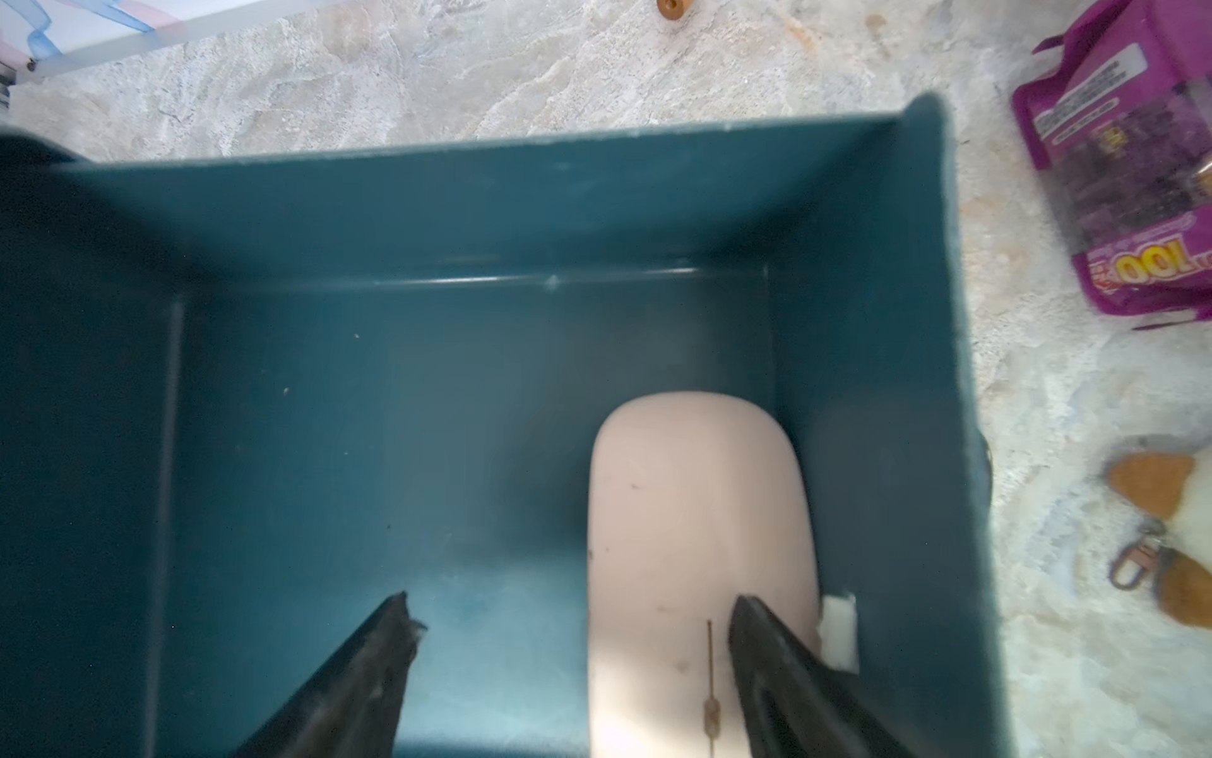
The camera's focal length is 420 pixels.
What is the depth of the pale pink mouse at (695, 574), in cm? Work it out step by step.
True size ~ 6.0 cm
Edge pixels: (587, 574), (817, 574)
Apparent size = 817 - 587 = 230 px
Depth = focal length * true size / apparent size = 420 * 6.0 / 230 = 11.0 cm
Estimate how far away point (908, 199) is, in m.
0.074
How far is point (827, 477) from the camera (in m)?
0.104
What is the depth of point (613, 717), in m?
0.106
